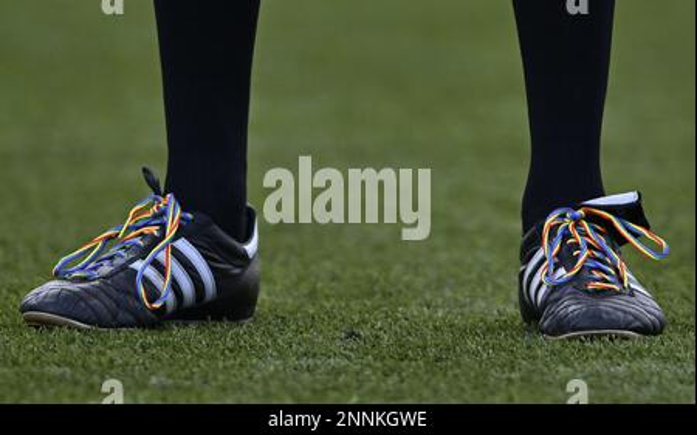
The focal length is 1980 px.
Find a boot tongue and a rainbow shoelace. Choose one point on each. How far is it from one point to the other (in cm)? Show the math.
Boot tongue: pixel (620, 211), depth: about 226.3 cm
Rainbow shoelace: pixel (130, 237), depth: about 229.3 cm
Gap in the image plane: about 56.3 cm
Depth gap = 229.3 - 226.3 = 3.0 cm
Total distance = sqrt(gap in the image plane^2 + depth gap^2) = sqrt(56.3^2 + 3.0^2) = 56.4 cm
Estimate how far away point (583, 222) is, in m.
2.25
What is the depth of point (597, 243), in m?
2.24
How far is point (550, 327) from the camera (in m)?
2.18
